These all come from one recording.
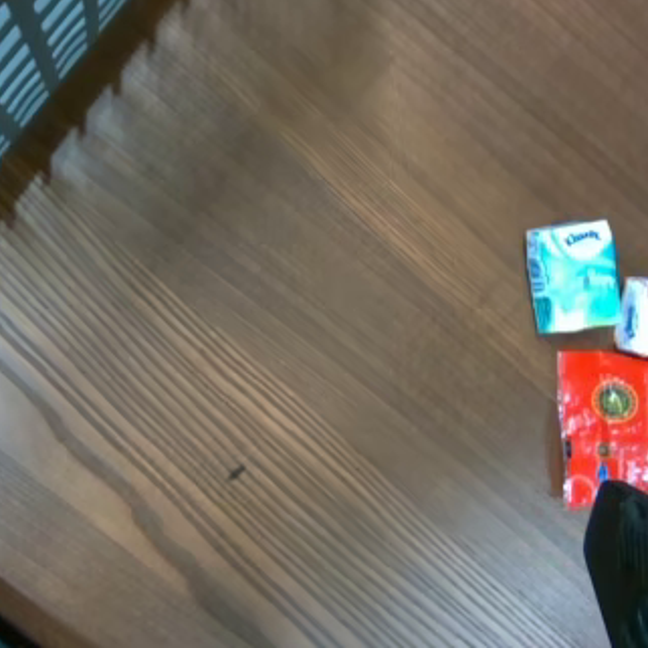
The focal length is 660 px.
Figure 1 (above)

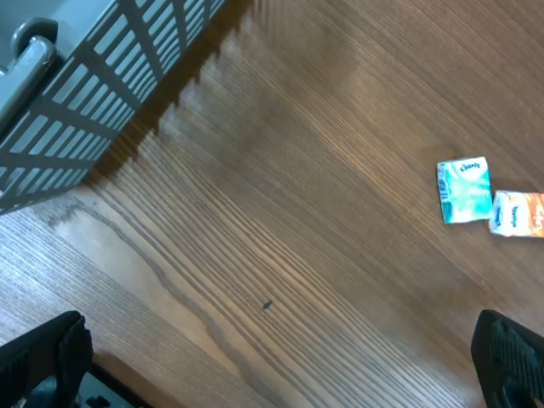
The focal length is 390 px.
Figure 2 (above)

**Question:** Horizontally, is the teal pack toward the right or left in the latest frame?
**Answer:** right

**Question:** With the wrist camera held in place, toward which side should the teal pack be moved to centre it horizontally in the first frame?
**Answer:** left

